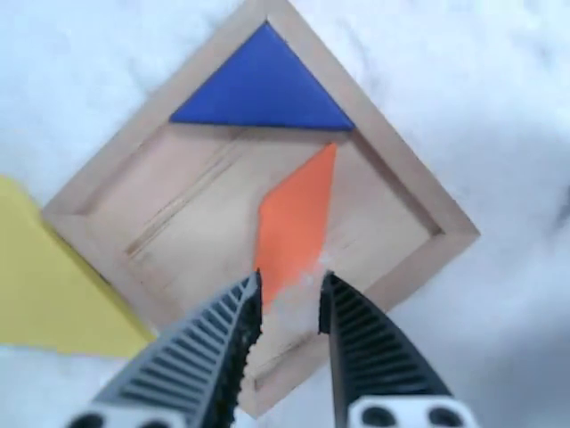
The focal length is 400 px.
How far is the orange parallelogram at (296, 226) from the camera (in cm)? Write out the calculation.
Real size ≈ 2.5 cm
Edges: (259, 222), (326, 231)
Apparent size = √((326 − 259)² + (231 − 222)²) = 68 px
Distance from the camera = focal length × real size / apparent size = 400 × 2.5 / 68 = 14.7 cm
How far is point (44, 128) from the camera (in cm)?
14.7
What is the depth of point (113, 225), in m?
0.15
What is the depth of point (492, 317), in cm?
16.7
